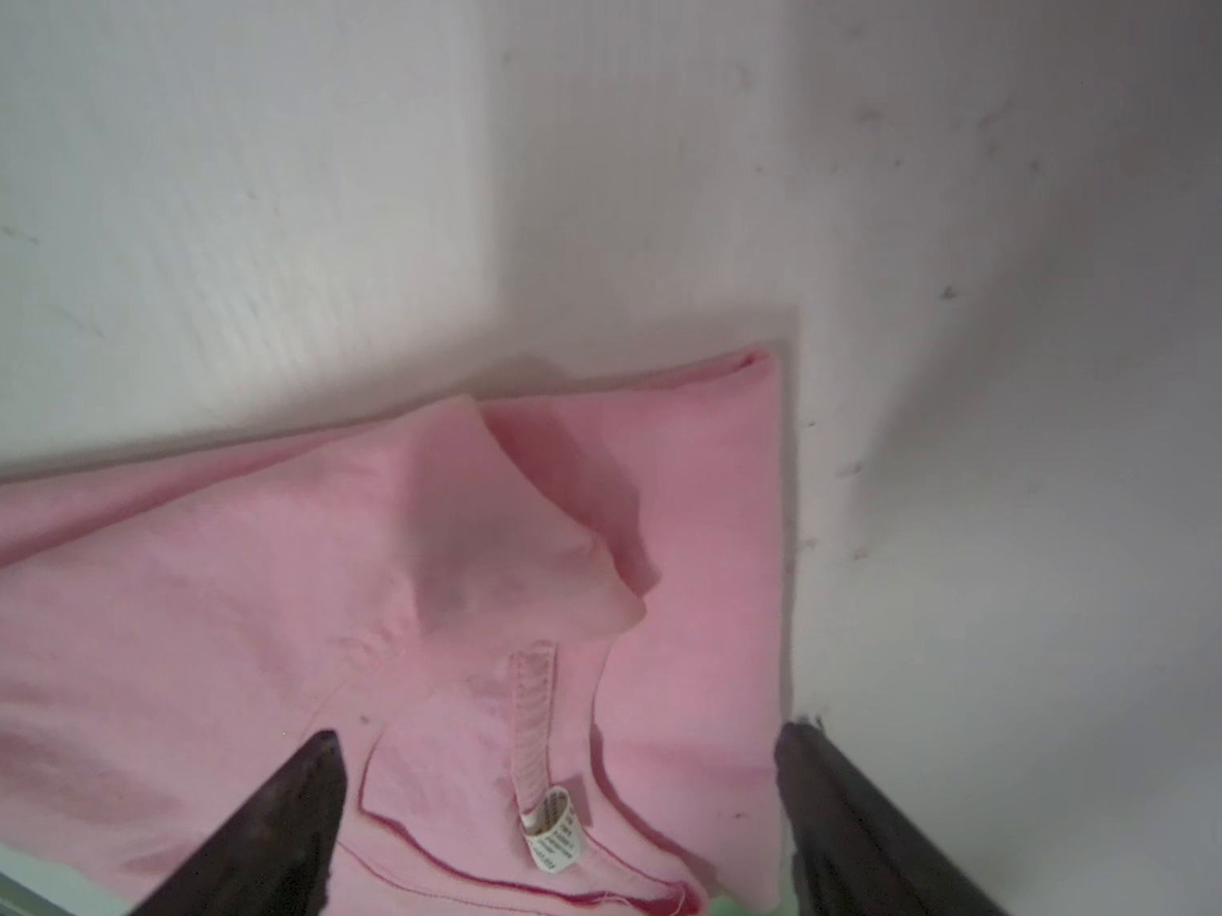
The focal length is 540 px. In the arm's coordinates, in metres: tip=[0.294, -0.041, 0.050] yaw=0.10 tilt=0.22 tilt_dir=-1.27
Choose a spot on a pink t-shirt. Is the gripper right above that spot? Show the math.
Pink t-shirt: pixel (490, 587)
Going straight down, the gripper lands at: (565, 621)
Error right in the image ≈ -0.015 m
Error up in the image ≈ 0.011 m
Image right, in the arm's axes = (cos(yaw), sin(yaw)) = (cos(0.10), sin(0.10)) = (0.995, 0.100)
Image up, in the arm's axes = (-sin(yaw), cos(yaw)) = (-0.100, 0.995)
Move = error right · image right + error up · image up = -0.015 · (0.995, 0.100) + 0.011 · (-0.100, 0.995) = (-0.016, 0.009) m
Goal = tip + move = (0.294, -0.041) + (-0.016, 0.009) = (0.278, -0.032) m
Distance to move = √((-0.016)² + 0.009²) = 0.018 m
Lined up (within 0.02 m)? 0.018 < 0.02, so yes
